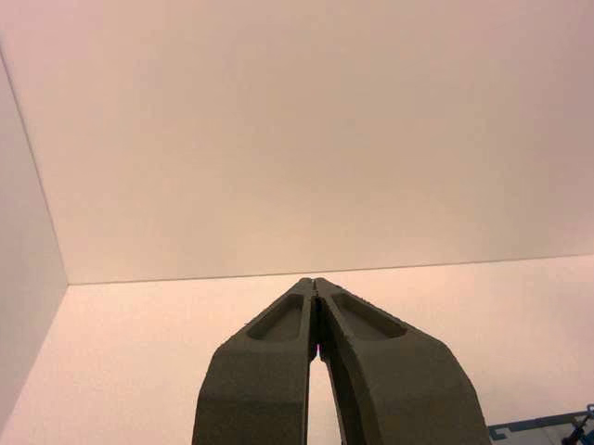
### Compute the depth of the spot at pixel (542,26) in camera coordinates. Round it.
Relative to the camera, the spot at pixel (542,26) sits at a depth of 0.57 m.

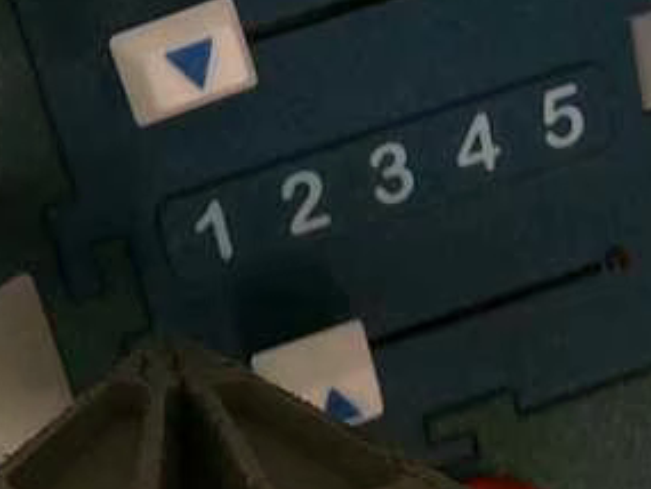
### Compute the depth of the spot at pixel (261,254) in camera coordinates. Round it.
Relative to the camera, the spot at pixel (261,254) sits at a depth of 0.16 m.

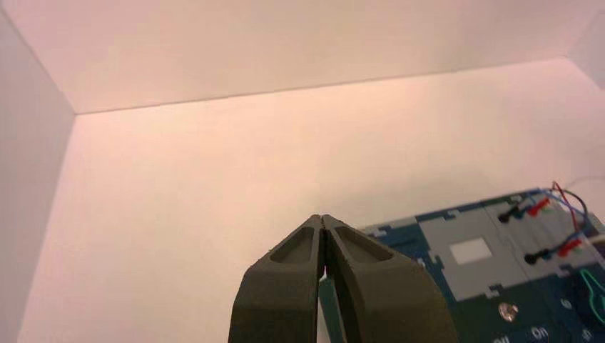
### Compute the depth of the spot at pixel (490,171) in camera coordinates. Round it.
Relative to the camera, the spot at pixel (490,171) sits at a depth of 0.55 m.

